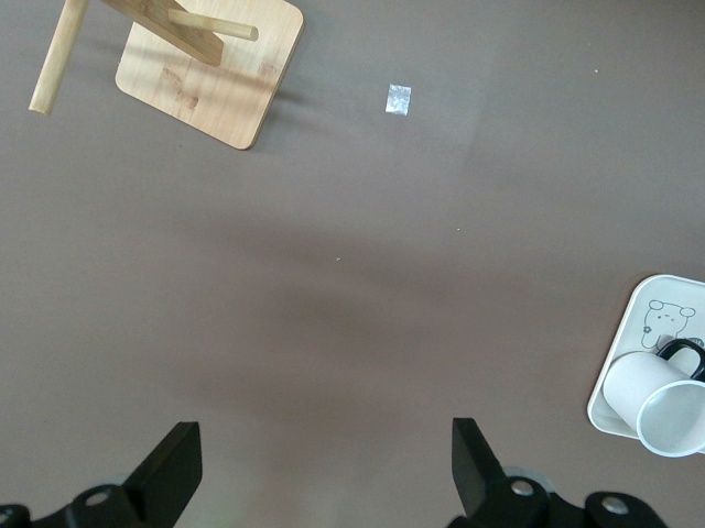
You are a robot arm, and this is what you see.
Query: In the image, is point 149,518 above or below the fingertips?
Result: Below
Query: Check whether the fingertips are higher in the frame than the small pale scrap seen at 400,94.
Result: No
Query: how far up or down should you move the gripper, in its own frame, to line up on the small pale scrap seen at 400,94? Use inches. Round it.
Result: 9 in up
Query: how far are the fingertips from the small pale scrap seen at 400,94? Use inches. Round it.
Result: About 16 in
